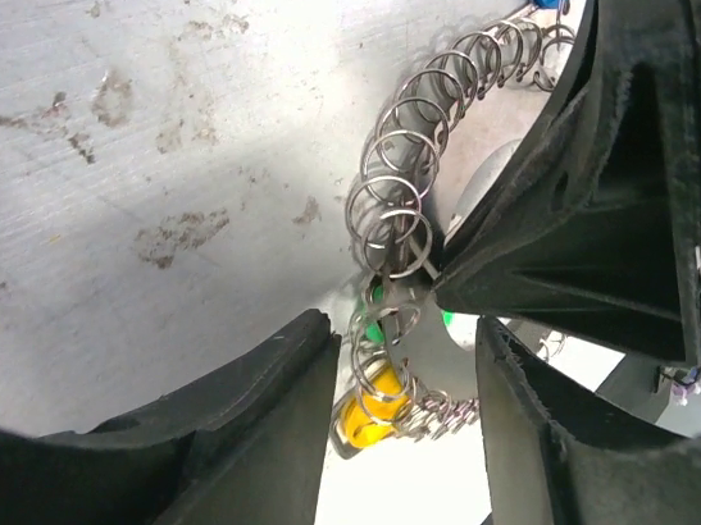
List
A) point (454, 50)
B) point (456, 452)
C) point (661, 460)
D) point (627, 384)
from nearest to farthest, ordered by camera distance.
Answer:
point (661, 460), point (454, 50), point (456, 452), point (627, 384)

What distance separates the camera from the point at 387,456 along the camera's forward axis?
0.215 metres

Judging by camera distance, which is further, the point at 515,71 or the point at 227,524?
the point at 515,71

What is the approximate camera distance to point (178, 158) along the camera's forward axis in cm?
12.7

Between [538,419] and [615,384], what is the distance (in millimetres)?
339

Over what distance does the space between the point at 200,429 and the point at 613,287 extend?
10.5cm

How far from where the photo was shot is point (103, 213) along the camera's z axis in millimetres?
120

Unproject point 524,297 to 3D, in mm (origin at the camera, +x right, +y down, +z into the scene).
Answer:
(50, 10, 155)

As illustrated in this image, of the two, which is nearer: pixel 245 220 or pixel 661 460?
pixel 661 460

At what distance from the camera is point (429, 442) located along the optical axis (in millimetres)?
231

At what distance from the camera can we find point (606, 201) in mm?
101

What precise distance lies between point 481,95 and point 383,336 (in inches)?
3.39

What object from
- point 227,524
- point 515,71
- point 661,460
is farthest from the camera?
point 515,71

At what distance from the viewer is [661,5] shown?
0.074 meters

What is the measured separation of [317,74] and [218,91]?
27mm

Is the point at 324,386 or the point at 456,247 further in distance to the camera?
the point at 456,247

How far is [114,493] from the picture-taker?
52 millimetres

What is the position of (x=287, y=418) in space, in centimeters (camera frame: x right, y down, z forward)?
(-1.0, 2.7, 9.7)

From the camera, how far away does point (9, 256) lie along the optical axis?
0.113 meters

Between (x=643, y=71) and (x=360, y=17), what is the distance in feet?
0.290

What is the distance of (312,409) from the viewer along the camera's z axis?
0.115 meters

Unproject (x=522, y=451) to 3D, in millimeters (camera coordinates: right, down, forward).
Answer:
(22, 24, 68)
